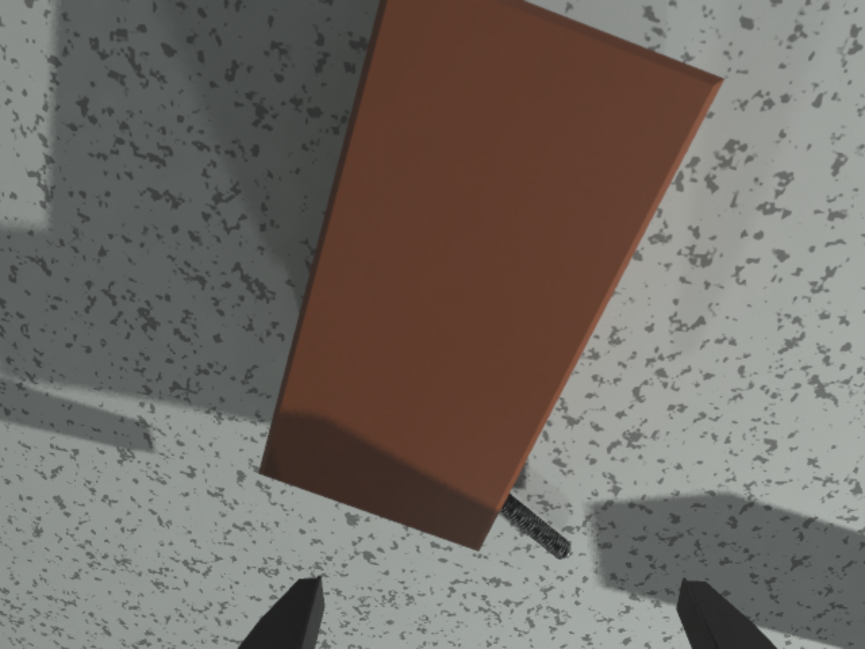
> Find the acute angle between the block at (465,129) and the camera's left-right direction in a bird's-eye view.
roughly 71°
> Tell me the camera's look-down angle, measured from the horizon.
roughly 64°
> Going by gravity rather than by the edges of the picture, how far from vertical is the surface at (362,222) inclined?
roughly 90°
